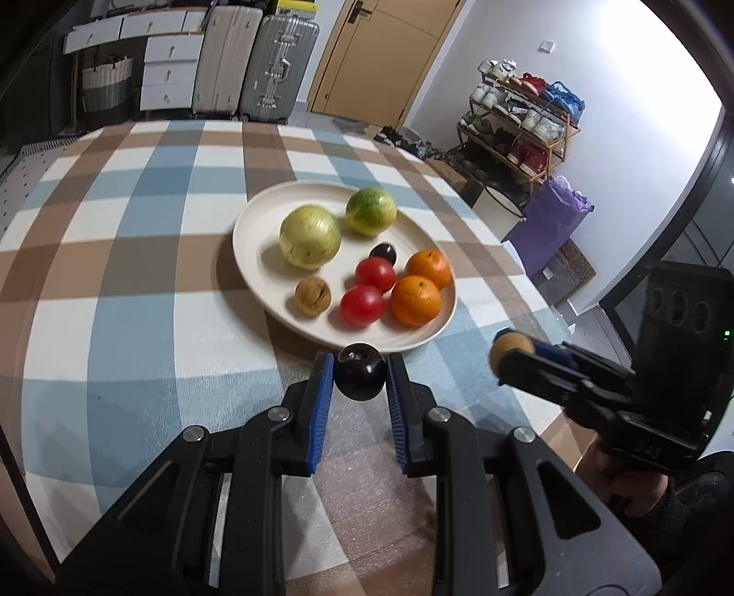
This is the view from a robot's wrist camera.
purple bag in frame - yes
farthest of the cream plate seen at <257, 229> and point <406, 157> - point <406, 157>
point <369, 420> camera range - 16.7 centimeters
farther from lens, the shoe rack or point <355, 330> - the shoe rack
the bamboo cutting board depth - not in view
